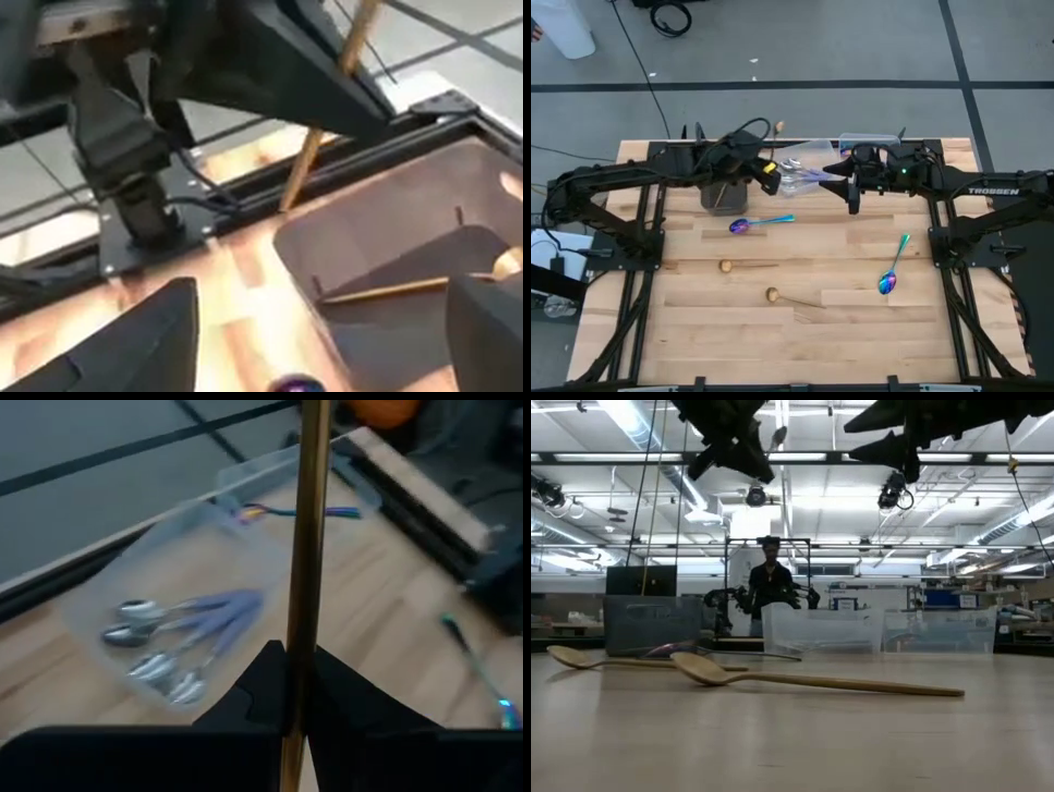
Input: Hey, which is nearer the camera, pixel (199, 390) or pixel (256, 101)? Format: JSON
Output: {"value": "pixel (256, 101)"}
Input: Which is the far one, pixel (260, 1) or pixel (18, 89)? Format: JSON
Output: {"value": "pixel (260, 1)"}
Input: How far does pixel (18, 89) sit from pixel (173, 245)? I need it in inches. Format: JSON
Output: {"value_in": 19}
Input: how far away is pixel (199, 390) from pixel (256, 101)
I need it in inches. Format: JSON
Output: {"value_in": 13}
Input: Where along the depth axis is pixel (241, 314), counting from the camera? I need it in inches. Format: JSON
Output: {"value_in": 22}
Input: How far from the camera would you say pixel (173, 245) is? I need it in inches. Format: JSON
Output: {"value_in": 26}
